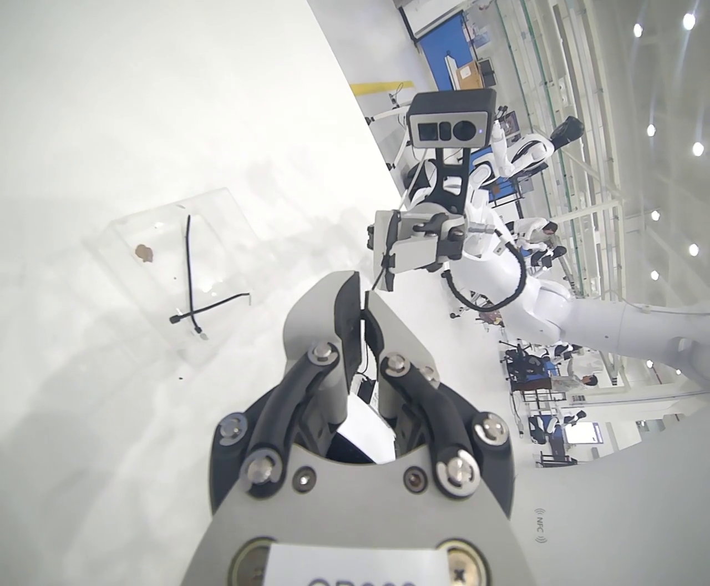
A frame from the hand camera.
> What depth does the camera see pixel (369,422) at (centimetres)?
approximately 80.5cm
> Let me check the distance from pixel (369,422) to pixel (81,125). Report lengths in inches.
approximately 33.4in
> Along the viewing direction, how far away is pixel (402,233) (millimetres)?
approximately 234mm
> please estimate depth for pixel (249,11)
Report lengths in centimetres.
approximately 34.6cm
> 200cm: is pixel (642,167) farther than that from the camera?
yes
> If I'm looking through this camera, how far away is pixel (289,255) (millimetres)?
approximately 321mm
